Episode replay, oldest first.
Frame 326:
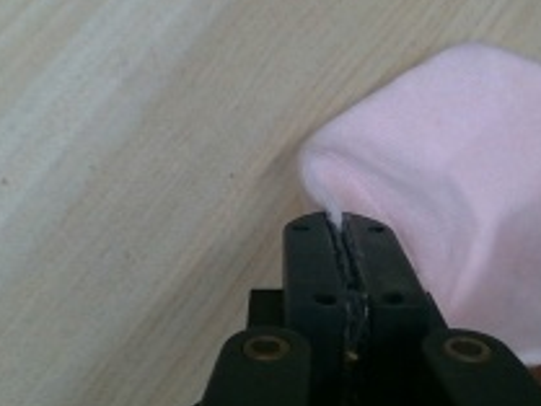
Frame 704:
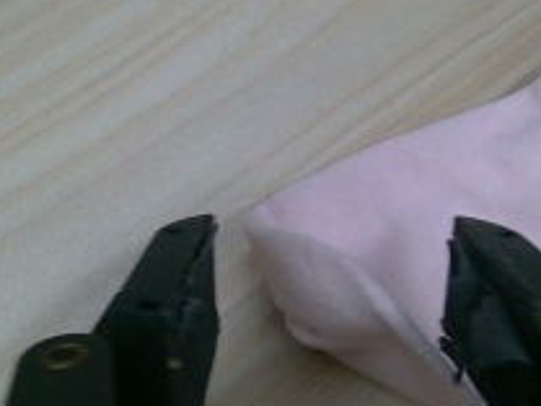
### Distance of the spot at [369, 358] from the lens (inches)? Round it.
4 in

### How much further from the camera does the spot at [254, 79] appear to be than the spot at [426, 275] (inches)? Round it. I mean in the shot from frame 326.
1 in

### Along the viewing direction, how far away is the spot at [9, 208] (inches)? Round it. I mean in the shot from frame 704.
5 in

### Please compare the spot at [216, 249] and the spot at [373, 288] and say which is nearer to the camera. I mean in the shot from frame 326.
The spot at [373, 288]

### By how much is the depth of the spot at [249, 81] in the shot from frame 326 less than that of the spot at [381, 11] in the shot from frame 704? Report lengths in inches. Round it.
1 in

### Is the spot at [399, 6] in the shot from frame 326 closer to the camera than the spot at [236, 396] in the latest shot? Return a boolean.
False

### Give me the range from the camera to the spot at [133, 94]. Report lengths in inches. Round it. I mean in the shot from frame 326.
5 in

